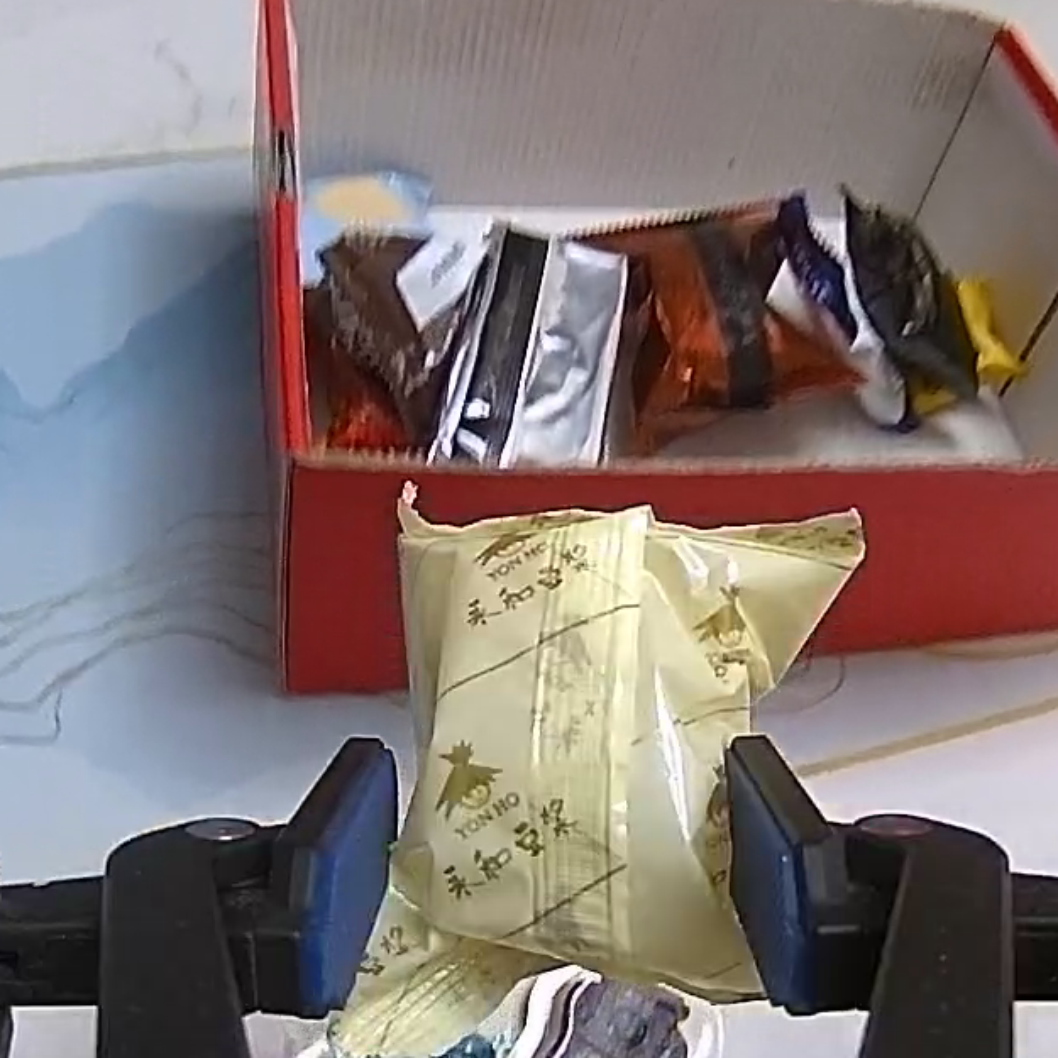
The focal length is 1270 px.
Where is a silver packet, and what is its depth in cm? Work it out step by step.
Location: (529, 396)
Edges: (459, 340), (618, 375)
Span in the image = √((618 − 459)² + (375 − 340)²) = 163 px
True span ≈ 4.8 cm
Distance = focal length × true span / span in the image = 1270 × 4.8 / 163 = 37.4 cm
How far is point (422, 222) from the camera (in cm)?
43.4
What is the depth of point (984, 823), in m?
0.36
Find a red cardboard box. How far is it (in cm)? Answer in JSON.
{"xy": [556, 99], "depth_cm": 44.6}
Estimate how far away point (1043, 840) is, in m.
0.35
